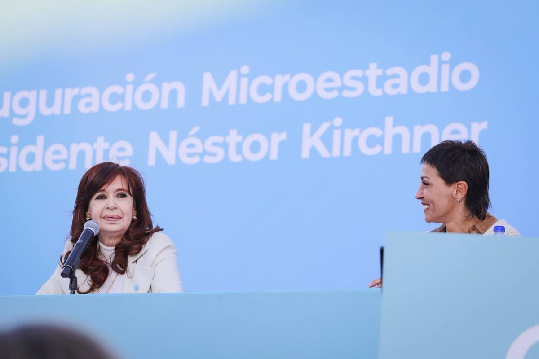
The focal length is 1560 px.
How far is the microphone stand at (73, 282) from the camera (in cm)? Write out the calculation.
Edges: (74, 273), (74, 294)
Actual size ~ 6.7 cm
Size in the image = 294 - 273 = 21 px
Depth = focal length * actual size / size in the image = 1560 * 6.7 / 21 = 497.7 cm
